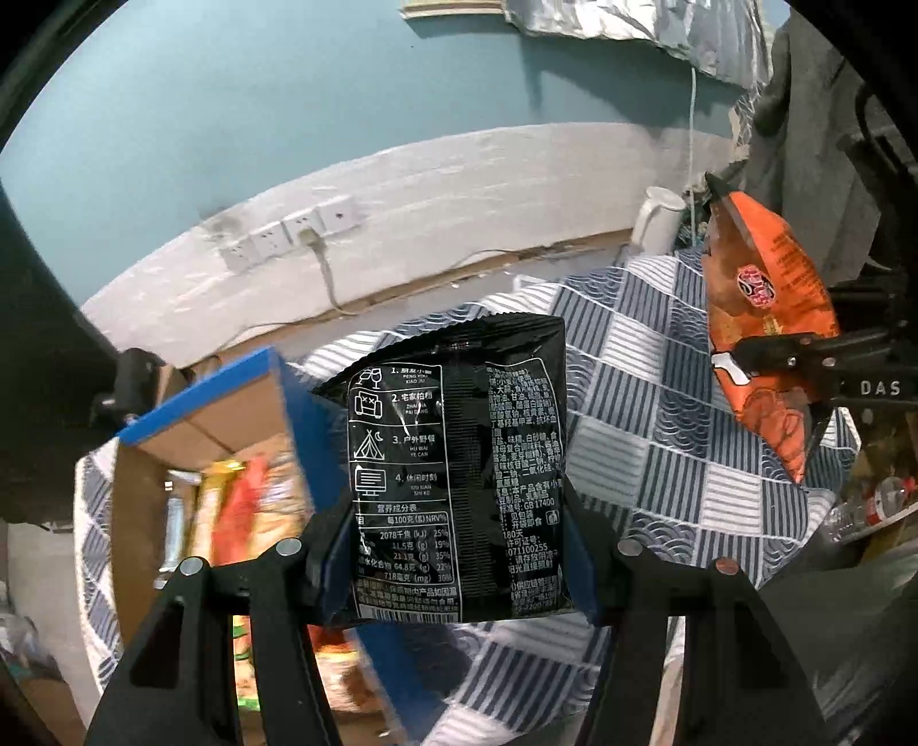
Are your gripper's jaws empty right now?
No, they're holding something.
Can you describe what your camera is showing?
A gripper holds up a black packet with white printing over a bed-like surface with a blue and white patterned cloth, beside an open box of colourful packets, while another gripper on the right holds an orange packet.
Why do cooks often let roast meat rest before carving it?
So it keeps more of its juices.
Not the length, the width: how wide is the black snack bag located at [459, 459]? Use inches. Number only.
2.5
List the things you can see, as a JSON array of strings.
["black packet", "orange packet", "open cardboard box", "colourful packets", "patterned cloth", "white mug or jug", "wall sockets", "plug and cable", "gripper jaws"]
